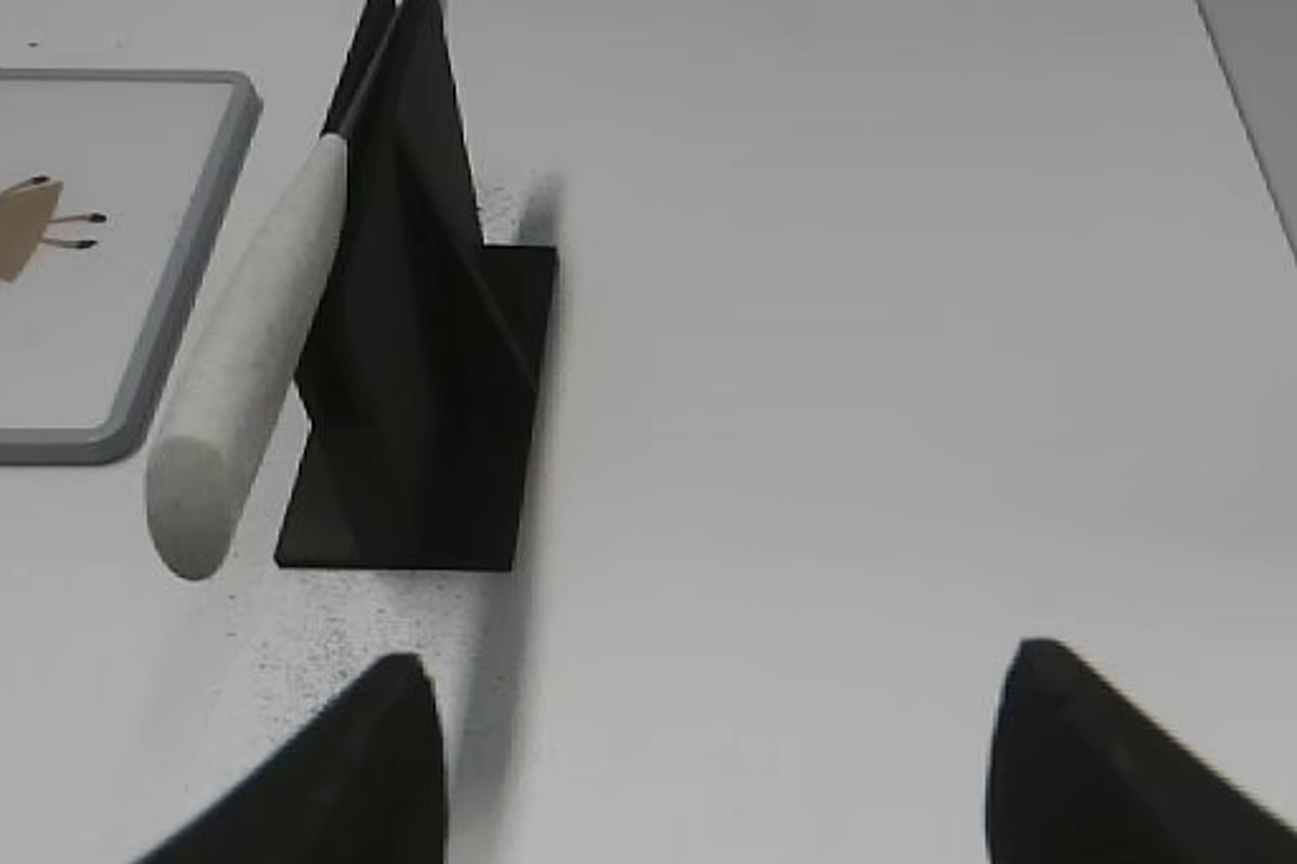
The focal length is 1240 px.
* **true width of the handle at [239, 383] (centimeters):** 2.2
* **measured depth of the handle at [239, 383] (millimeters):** 268
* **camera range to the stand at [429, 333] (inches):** 16.0
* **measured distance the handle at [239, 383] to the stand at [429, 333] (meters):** 0.141
